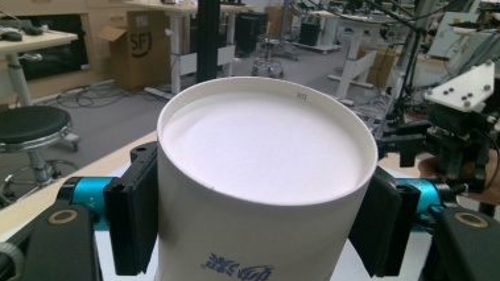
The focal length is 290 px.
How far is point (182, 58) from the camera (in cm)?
224.1
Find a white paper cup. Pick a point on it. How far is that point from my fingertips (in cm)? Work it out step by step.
Where the fingertips would meet: pixel (246, 177), depth ≈ 11.4 cm
White paper cup: pixel (267, 156), depth ≈ 8.1 cm
Ahead = object depth - fingertip depth = 8.1 - 11.4 = -3.3 cm
Right of the fingertips ≈ 0.3 cm
Down from the fingertips ≈ -0.8 cm
Total distance = √(ahead² + right² + down²) = √((-3.3)² + 0.3² + (-0.8)²) = 3.4 cm
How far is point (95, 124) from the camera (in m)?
2.033
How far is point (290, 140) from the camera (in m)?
0.087
